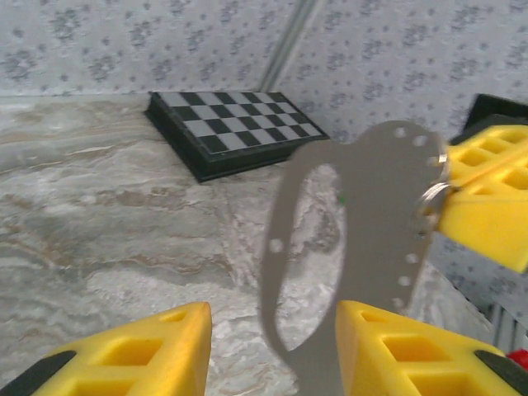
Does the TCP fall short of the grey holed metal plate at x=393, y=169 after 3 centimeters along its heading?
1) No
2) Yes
2)
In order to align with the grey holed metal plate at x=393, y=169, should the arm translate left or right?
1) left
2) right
2)
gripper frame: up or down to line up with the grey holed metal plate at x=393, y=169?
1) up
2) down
1)
